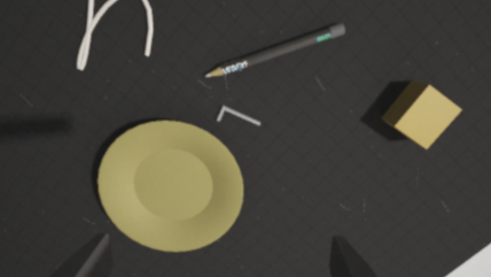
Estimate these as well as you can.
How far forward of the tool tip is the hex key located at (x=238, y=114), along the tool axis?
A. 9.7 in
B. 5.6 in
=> A.
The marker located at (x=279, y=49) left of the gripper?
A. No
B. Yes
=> A.
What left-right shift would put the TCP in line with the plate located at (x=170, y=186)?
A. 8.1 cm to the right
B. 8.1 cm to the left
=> B.
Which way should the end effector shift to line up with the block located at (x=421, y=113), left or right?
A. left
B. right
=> B.
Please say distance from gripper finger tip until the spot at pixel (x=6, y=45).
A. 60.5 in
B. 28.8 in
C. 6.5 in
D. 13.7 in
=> D.
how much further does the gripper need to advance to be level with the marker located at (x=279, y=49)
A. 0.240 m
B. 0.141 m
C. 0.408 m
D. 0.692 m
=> A.
